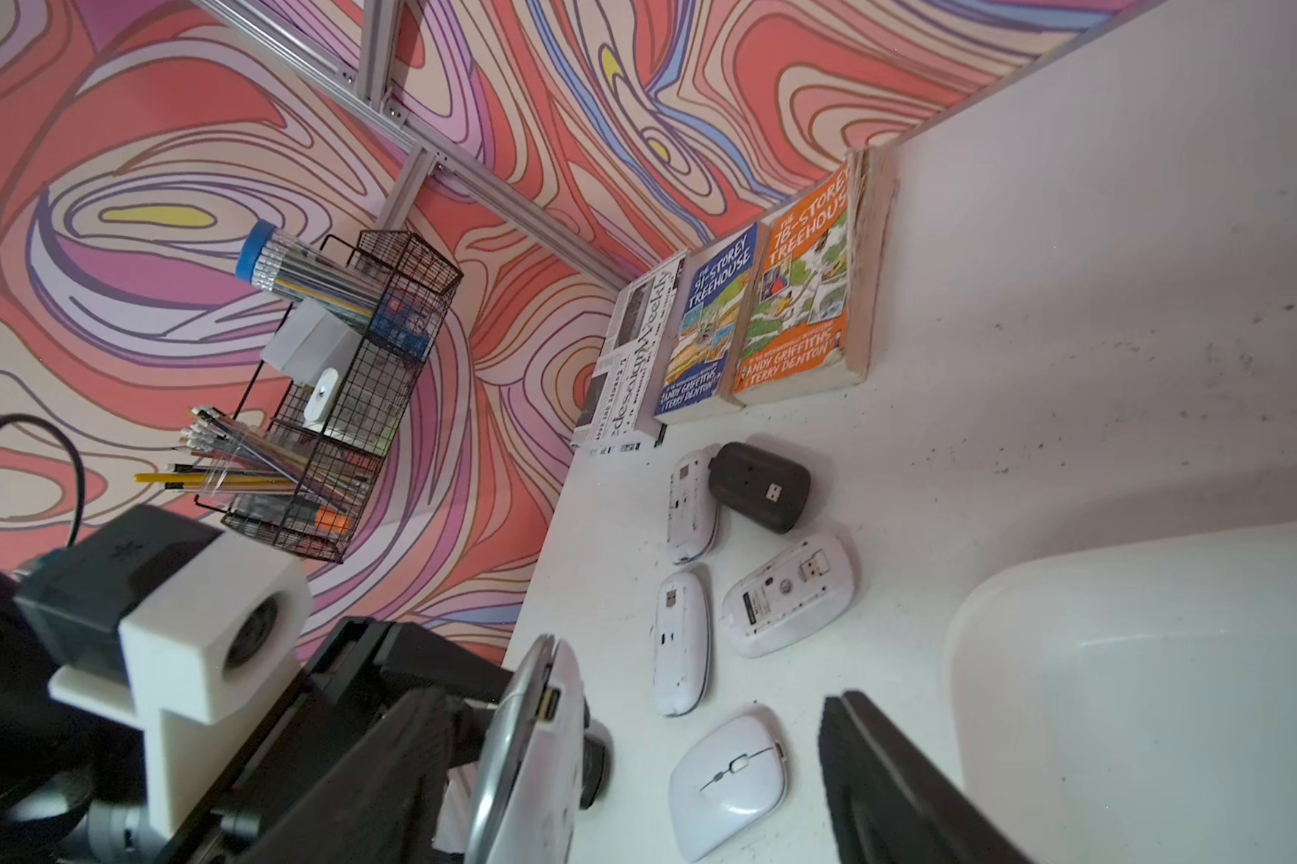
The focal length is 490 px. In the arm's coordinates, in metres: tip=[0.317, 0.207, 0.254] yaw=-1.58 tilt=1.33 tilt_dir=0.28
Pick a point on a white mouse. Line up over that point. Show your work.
White mouse: pixel (728, 774)
Spot straight below the gripper: (1079, 832)
Gap right in the image ≈ -0.183 m
Gap up in the image ≈ 0.040 m
Image right, in the arm's axes = (cos(yaw), sin(yaw)) = (cos(-1.58), sin(-1.58)) = (-0.009, -1.000)
Image up, in the arm's axes = (-sin(yaw), cos(yaw)) = (1.000, -0.009)
Move = gap right × image right + gap up × image up = -0.183 × (-0.009, -1.000) + 0.040 × (1.000, -0.009) = (0.042, 0.183) m
New position = tip + move = (0.317, 0.207) + (0.042, 0.183) = (0.359, 0.390) m
Length of the move = √(0.042² + 0.183²) = 0.188 m
Lined up already (within 0.02 m)? 0.188 ≥ 0.02, so no
